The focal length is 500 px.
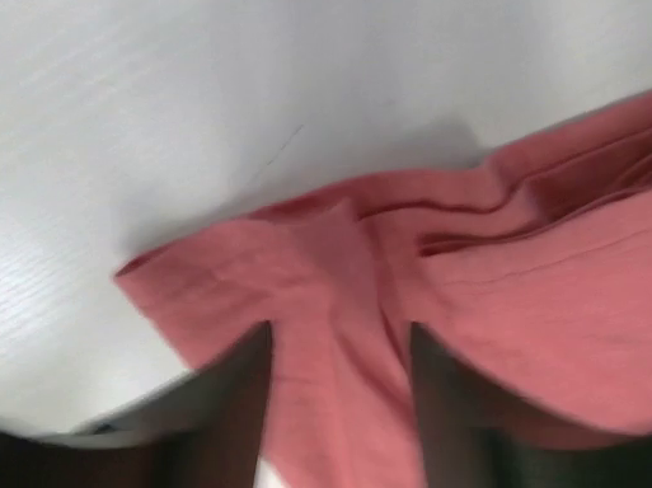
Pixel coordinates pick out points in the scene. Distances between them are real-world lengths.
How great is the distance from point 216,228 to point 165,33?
0.061 metres

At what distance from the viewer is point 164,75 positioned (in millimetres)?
153

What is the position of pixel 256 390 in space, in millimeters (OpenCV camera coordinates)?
(-16, 34, 113)

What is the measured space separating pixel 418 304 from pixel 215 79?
0.105 metres

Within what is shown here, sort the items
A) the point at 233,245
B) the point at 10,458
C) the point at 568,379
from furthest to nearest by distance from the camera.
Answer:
the point at 568,379, the point at 233,245, the point at 10,458

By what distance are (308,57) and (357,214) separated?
0.052 m

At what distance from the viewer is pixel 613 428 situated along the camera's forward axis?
0.217 meters

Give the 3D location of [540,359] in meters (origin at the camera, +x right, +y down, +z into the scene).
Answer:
(0.089, 0.047, 0.199)

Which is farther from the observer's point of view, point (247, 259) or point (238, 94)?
point (247, 259)

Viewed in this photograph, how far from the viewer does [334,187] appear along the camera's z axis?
16.8cm

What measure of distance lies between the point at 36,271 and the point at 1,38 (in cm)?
7.5

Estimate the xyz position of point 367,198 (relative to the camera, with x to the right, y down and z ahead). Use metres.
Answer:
(0.014, -0.015, 0.170)

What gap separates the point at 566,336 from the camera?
19.4 cm

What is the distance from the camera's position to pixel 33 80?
0.152m

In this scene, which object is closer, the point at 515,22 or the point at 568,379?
the point at 515,22

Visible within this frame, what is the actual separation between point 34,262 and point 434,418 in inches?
5.84

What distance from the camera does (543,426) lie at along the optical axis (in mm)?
70

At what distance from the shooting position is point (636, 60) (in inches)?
6.05

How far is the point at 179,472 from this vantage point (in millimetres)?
63

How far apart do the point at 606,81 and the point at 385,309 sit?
0.347 feet

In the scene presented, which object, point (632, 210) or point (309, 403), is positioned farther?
point (309, 403)

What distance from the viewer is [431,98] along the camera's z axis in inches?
6.19

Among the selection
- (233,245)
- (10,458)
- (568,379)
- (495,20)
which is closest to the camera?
(10,458)
